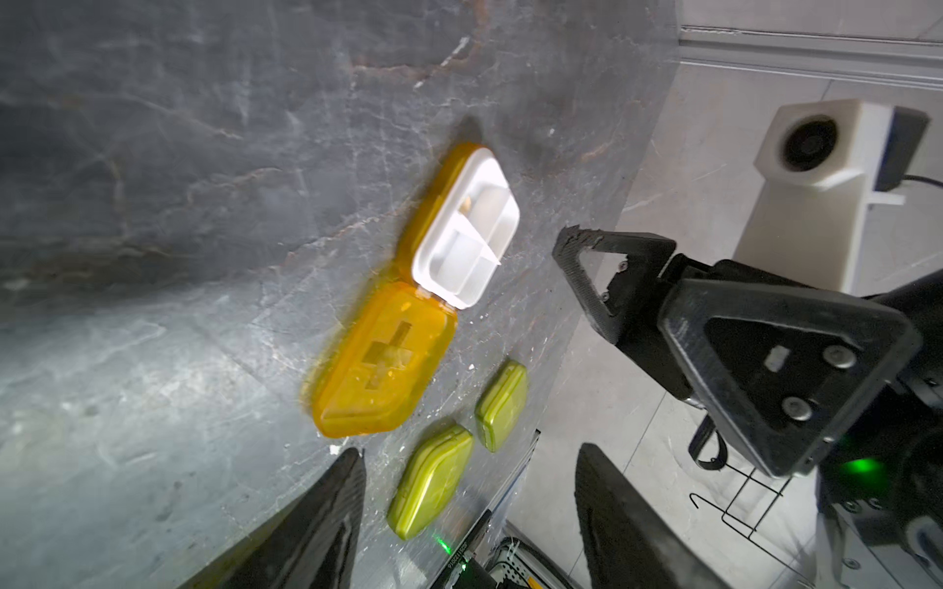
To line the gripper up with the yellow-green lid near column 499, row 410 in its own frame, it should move 2.7 cm right and 15.5 cm down.
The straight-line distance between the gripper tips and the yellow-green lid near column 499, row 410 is 22.9 cm.
